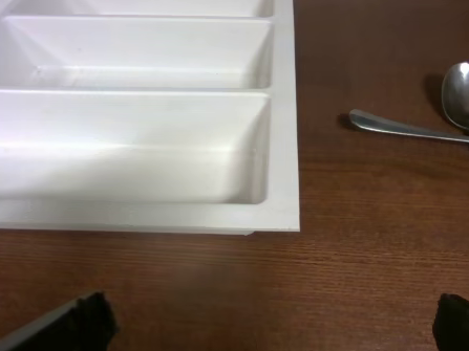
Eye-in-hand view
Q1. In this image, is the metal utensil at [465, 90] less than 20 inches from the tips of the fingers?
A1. Yep.

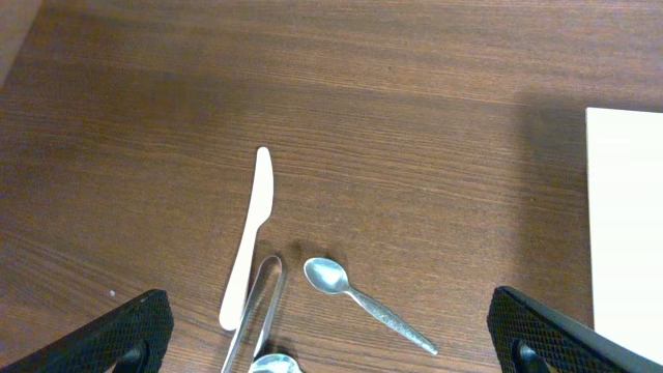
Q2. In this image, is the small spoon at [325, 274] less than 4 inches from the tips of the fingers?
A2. Nope.

